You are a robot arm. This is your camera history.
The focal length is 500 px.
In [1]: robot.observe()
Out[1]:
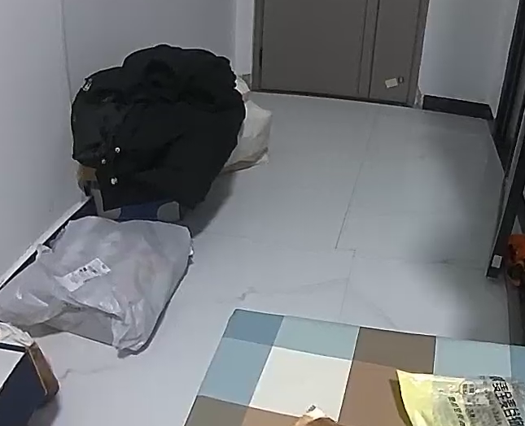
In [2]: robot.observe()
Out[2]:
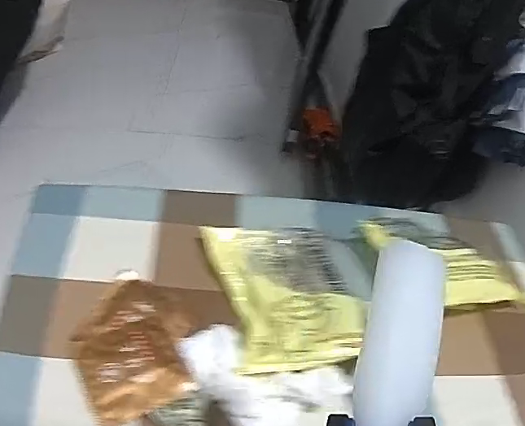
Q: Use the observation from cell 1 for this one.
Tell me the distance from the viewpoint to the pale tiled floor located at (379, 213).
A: Around 59 inches.
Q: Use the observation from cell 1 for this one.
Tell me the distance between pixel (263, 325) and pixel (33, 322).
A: Around 29 inches.
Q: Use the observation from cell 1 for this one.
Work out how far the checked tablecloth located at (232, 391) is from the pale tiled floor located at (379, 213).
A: Around 47 inches.
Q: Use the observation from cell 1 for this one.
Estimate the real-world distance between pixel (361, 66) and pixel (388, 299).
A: Around 67 inches.
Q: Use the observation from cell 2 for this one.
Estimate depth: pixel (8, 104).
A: Around 50 inches.
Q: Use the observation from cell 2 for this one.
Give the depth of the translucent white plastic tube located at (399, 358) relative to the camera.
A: Around 5 inches.
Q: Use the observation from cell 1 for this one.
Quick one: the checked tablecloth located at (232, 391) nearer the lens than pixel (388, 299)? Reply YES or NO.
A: YES.
